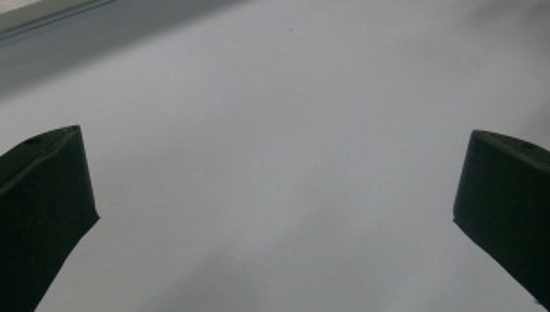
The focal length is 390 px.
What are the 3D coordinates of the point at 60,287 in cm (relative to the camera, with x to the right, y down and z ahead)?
(-7.4, 4.5, 12.9)

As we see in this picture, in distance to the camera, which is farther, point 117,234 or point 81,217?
point 117,234

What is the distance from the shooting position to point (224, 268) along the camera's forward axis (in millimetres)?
142

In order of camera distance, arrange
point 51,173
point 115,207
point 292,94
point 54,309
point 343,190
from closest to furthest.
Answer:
point 51,173
point 54,309
point 115,207
point 343,190
point 292,94

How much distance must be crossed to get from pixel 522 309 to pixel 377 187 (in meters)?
0.068

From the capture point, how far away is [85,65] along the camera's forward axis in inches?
7.74

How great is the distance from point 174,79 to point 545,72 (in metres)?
0.224

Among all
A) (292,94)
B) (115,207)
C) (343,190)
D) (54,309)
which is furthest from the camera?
(292,94)

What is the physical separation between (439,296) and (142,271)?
11.0cm

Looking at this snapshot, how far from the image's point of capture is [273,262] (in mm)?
147

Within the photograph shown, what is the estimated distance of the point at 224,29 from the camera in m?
0.232

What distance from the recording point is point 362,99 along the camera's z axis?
0.211 meters

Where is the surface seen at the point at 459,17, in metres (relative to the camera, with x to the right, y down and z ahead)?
(0.127, -0.096, 0.277)

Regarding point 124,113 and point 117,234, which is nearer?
point 117,234

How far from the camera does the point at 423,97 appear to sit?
21.9cm

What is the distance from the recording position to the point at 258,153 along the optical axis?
17.8cm

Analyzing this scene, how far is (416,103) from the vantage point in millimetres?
215

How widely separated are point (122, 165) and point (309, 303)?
0.309 feet

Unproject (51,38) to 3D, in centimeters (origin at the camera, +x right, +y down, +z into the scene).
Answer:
(-12.4, -6.5, 20.6)

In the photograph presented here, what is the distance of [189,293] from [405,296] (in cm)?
7.9

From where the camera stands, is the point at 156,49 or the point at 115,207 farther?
the point at 156,49

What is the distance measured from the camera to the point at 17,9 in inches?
7.59

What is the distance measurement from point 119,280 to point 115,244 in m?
0.014
